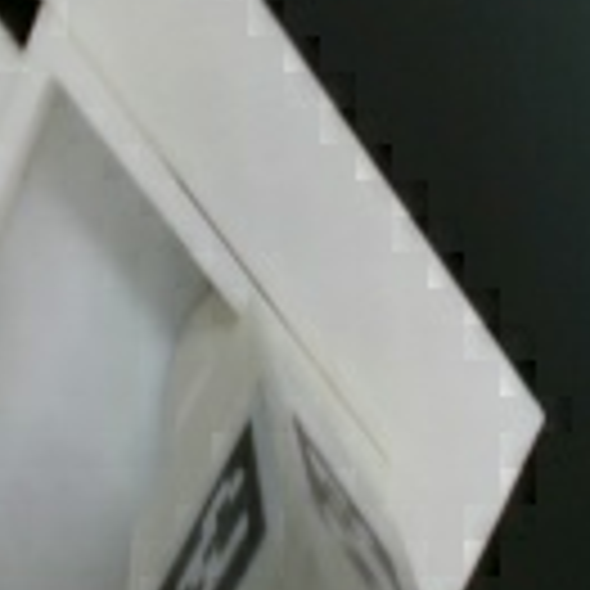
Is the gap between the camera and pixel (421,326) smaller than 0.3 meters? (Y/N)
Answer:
Y
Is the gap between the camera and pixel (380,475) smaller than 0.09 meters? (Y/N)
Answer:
N
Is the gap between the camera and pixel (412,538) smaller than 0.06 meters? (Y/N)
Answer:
N
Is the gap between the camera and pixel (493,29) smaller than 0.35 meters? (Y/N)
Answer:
Y
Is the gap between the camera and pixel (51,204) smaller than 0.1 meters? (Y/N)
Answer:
N
